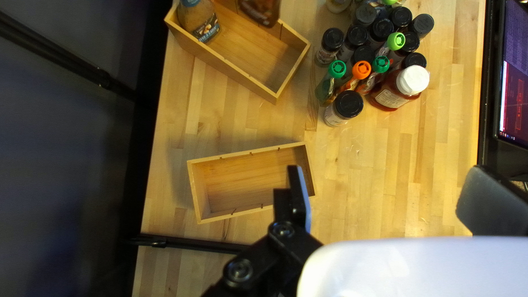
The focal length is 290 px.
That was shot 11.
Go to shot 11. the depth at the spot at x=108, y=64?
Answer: Roughly 753 mm from the viewpoint.
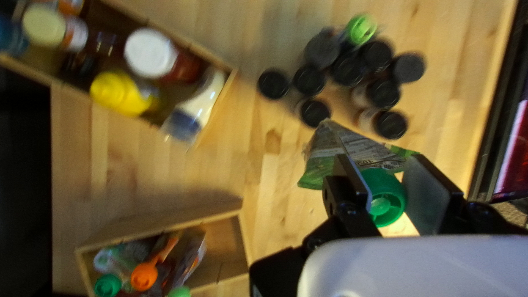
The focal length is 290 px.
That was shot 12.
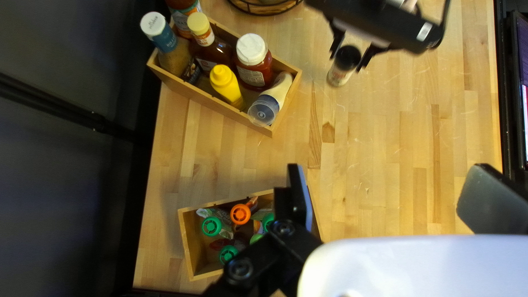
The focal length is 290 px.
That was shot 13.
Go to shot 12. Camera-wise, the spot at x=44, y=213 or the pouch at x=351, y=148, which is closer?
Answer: I'd say the pouch at x=351, y=148.
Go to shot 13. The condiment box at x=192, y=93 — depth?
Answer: 608 mm, roughly.
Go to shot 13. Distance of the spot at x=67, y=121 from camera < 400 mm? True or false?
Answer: false
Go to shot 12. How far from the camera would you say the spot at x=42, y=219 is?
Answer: I'd estimate 718 mm.
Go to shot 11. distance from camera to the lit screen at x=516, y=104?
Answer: It's roughly 709 mm from the lens.
